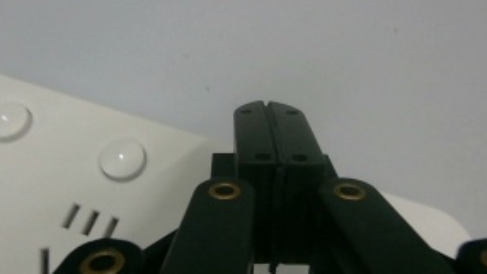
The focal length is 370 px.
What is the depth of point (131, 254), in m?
0.06
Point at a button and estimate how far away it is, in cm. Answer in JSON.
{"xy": [123, 154], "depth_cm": 12.0}
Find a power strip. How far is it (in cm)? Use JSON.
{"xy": [26, 172], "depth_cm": 11.7}
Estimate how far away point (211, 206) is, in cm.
7.2
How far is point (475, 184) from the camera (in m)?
0.16
